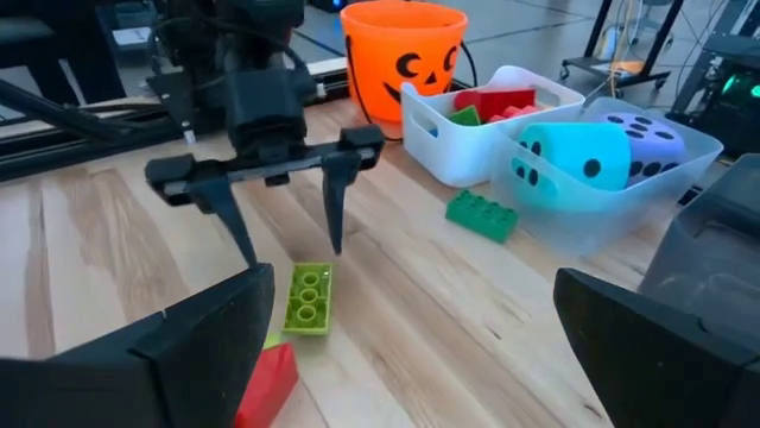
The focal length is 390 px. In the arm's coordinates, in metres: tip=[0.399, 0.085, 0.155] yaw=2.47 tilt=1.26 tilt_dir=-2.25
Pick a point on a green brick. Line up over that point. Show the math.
Green brick: pixel (479, 214)
Going straight down, the gripper lands: below the image
Offset right in the image ≈ 0.087 m
Offset up in the image ≈ 0.224 m
Image right, in the arm's axes = (cos(yaw), sin(yaw)) = (cos(2.47), sin(2.47)) = (-0.783, 0.622)
Image up, in the arm's axes = (-sin(yaw), cos(yaw)) = (-0.622, -0.783)
Move = offset right × image right + offset up × image up = 0.087 × (-0.783, 0.622) + 0.224 × (-0.622, -0.783) = (-0.207, -0.121) m
Goal = tip + move = (0.399, 0.085) + (-0.207, -0.121) = (0.192, -0.036) m
Length of the move = √((-0.207)² + (-0.121)²) = 0.240 m
Lined up already (within 0.02 m)? 0.240 ≥ 0.02, so no
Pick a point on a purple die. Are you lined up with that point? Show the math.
Purple die: pixel (658, 149)
Going straight down, the gripper lands: below the image
Offset right in the image ≈ 0.255 m
Offset up in the image ≈ 0.250 m
Image right, in the arm's axes = (cos(yaw), sin(yaw)) = (cos(2.47), sin(2.47)) = (-0.783, 0.622)
Image up, in the arm's axes = (-sin(yaw), cos(yaw)) = (-0.622, -0.783)
Move = offset right × image right + offset up × image up = 0.255 × (-0.783, 0.622) + 0.250 × (-0.622, -0.783) = (-0.355, -0.037) m
Goal = tip + move = (0.399, 0.085) + (-0.355, -0.037) = (0.044, 0.048) m
Length of the move = √((-0.355)² + (-0.037)²) = 0.357 m
Lined up (within 0.02 m)? 0.357 ≥ 0.02, so no
